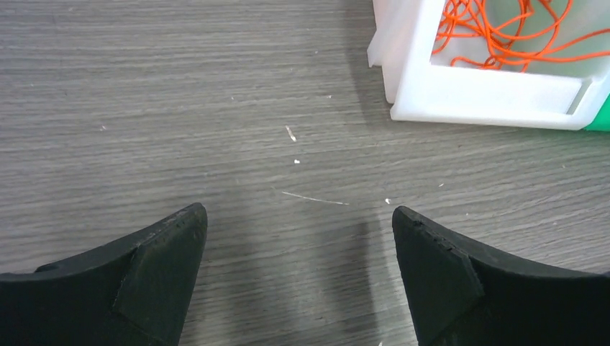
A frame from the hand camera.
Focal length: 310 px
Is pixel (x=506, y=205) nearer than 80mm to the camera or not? no
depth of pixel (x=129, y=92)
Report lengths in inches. 7.0
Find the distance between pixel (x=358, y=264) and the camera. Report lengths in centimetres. 16.2
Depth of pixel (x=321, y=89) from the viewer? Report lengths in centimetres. 19.6
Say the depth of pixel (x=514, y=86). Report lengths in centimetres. 16.1
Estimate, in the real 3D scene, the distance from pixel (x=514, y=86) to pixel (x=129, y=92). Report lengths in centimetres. 21.1
